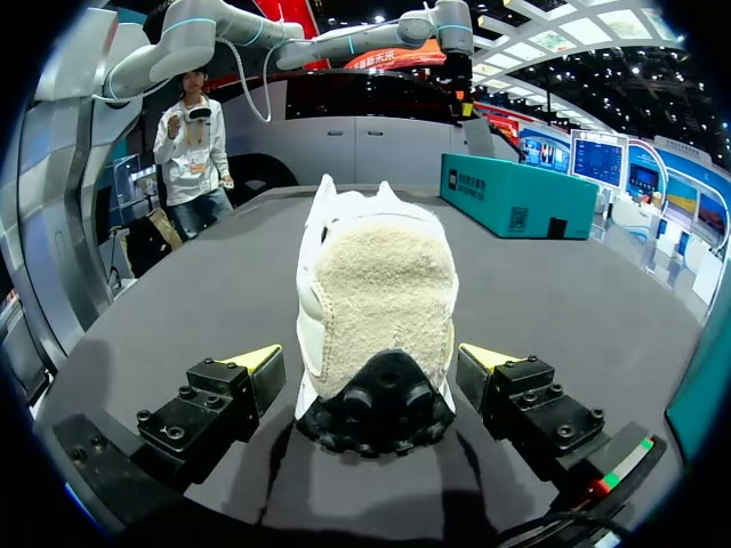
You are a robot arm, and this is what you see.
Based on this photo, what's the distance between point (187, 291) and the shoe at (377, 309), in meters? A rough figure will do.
0.28 m
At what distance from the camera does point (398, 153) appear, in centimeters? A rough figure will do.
239 cm
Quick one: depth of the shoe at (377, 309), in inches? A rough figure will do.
3 in
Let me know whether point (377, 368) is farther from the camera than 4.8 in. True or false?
false
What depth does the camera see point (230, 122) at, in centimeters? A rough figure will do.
209 cm
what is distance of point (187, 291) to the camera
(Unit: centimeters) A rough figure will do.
24 cm
